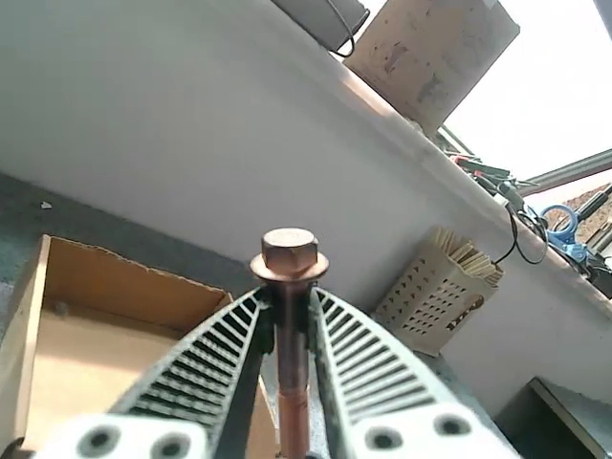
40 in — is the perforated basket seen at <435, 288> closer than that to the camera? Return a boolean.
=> true
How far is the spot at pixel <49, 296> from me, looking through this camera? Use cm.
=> 31 cm
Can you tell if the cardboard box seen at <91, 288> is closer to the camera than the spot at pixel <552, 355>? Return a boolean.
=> true
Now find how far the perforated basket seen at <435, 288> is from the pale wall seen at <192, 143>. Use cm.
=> 37 cm
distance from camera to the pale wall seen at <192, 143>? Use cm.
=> 46 cm
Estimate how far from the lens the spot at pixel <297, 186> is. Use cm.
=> 53 cm
